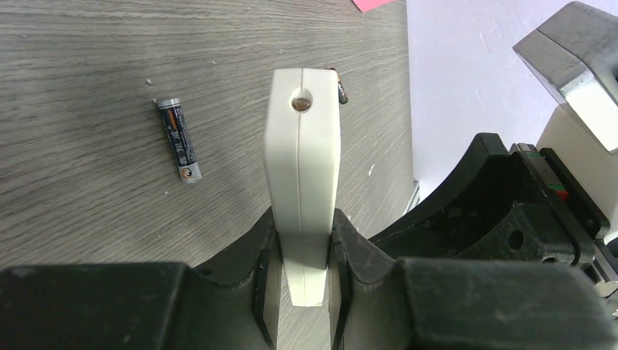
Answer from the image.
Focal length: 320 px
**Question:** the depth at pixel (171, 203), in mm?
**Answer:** 158 millimetres.

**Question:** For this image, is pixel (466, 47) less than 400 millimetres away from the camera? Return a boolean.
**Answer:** False

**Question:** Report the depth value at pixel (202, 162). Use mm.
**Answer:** 174 millimetres.

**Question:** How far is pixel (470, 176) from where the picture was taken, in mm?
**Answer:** 155 millimetres.

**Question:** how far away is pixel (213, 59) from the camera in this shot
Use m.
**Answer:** 0.179 metres.

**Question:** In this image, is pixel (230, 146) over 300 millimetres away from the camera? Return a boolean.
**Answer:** False

